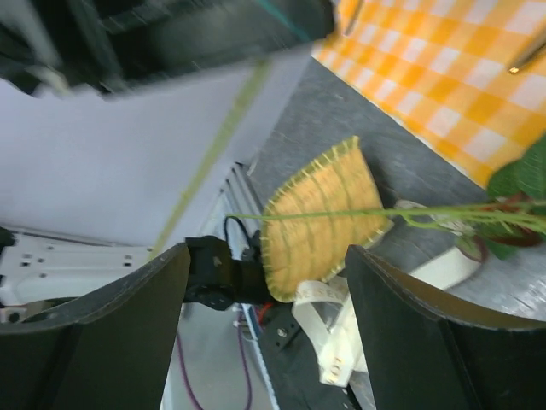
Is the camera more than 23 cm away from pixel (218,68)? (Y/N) N
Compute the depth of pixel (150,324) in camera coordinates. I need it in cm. 10.3
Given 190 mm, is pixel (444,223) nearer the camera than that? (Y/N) N
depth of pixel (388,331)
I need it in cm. 9.8
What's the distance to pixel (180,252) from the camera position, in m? 0.138
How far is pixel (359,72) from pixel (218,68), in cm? 38.0
